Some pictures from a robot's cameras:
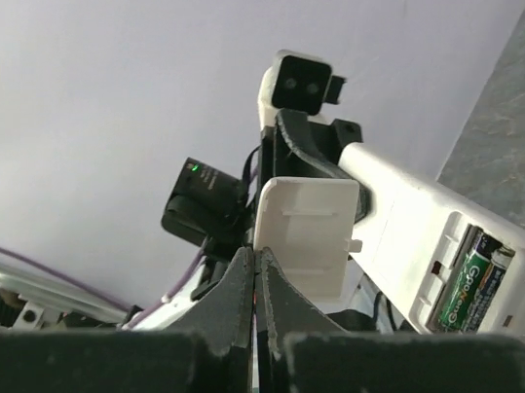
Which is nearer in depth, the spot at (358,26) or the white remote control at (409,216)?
The white remote control at (409,216).

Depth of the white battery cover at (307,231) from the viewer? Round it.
6 inches.

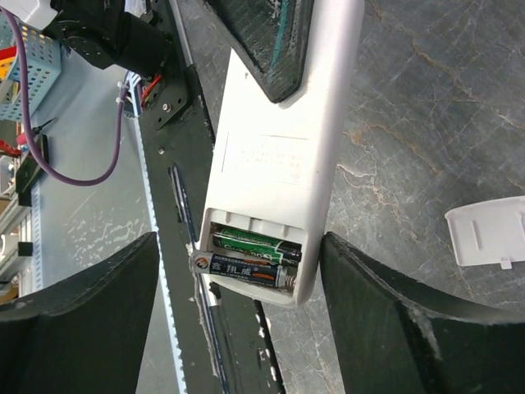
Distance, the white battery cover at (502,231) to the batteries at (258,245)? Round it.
6 inches.

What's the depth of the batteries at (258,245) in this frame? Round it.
6 inches.

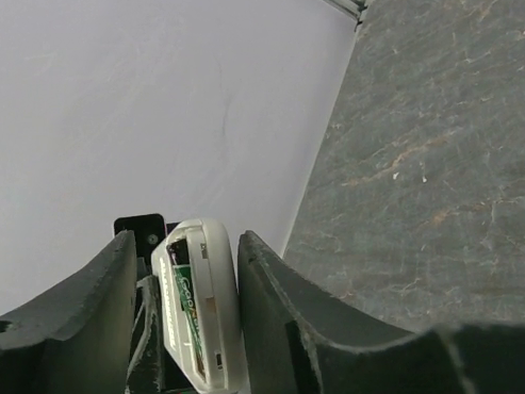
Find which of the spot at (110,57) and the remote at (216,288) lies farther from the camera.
The spot at (110,57).

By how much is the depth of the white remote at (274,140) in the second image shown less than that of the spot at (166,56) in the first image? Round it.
22 inches.

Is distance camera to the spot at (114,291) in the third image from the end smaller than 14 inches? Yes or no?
No.

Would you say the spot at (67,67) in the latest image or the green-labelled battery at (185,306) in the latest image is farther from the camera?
The spot at (67,67) in the latest image.

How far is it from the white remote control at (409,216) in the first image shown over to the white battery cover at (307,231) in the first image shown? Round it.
2 inches.

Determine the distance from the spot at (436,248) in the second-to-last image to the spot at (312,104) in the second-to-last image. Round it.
6 inches.

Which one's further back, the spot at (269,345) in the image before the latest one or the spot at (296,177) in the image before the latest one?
The spot at (269,345) in the image before the latest one.

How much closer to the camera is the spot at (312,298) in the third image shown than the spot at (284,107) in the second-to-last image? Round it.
2 inches.

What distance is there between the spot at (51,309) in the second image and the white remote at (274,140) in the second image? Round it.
4 inches.

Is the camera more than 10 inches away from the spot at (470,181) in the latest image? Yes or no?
Yes.

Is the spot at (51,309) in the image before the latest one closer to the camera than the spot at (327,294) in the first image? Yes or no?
Yes.

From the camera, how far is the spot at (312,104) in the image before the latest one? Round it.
5 inches.

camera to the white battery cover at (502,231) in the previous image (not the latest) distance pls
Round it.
8 inches.

